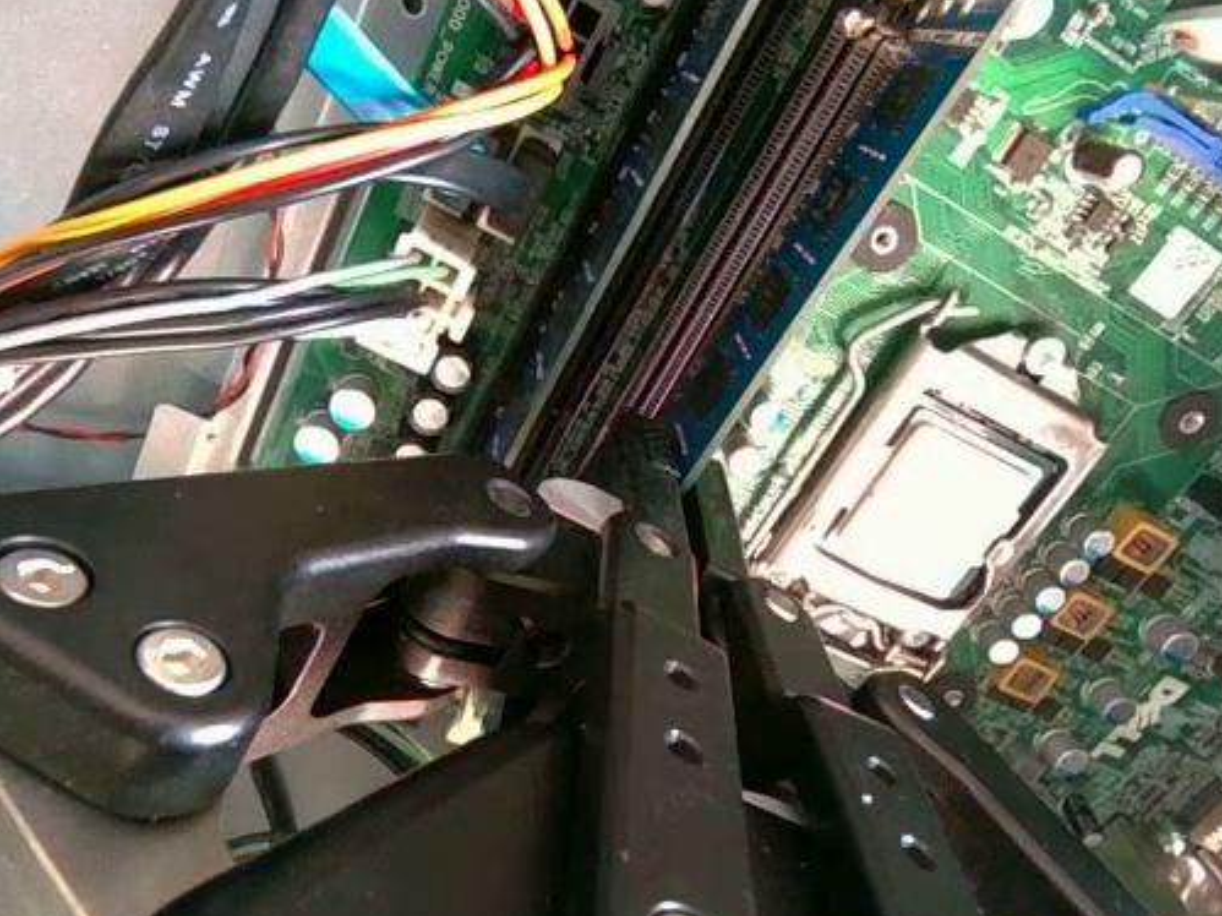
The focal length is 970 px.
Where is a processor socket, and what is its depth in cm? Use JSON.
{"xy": [963, 459], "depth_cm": 18.0}
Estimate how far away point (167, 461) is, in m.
0.18
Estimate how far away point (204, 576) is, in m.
0.08
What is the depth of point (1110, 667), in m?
0.22
